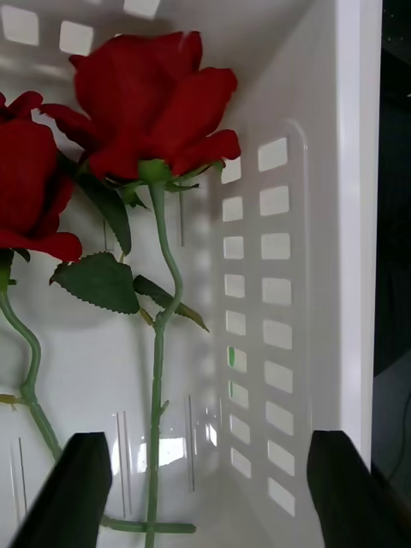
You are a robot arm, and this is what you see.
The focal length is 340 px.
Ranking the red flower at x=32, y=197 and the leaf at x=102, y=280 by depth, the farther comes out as the leaf.
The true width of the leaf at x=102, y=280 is 2.8 cm.
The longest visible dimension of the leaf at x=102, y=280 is 4.1 cm.
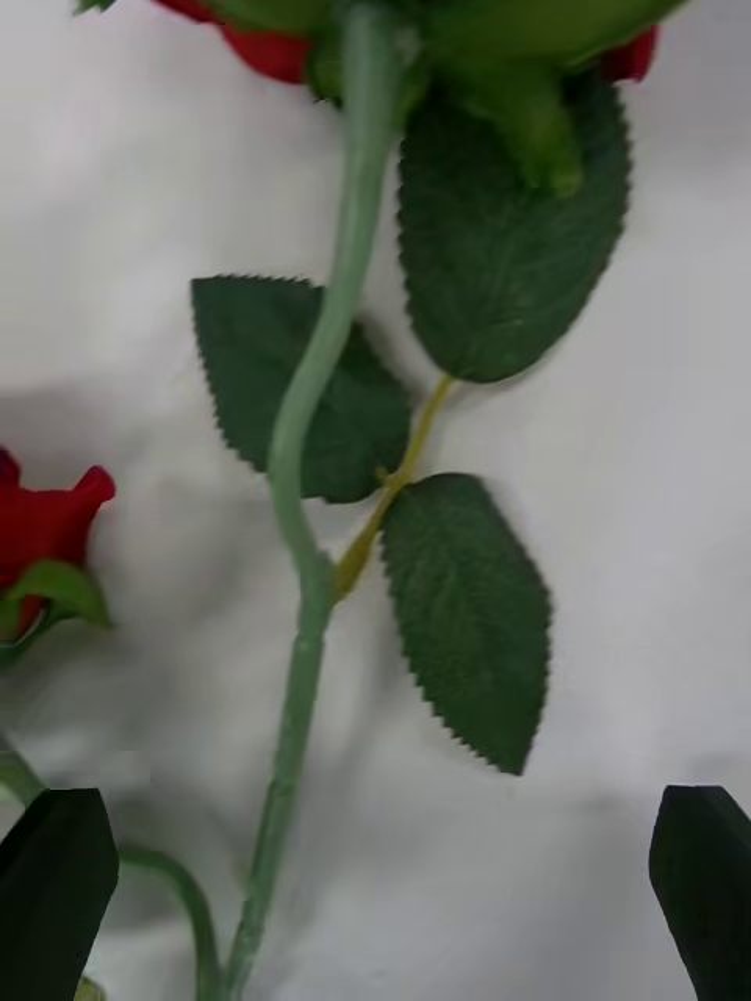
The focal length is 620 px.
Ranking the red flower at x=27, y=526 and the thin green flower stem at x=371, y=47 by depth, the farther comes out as the red flower.
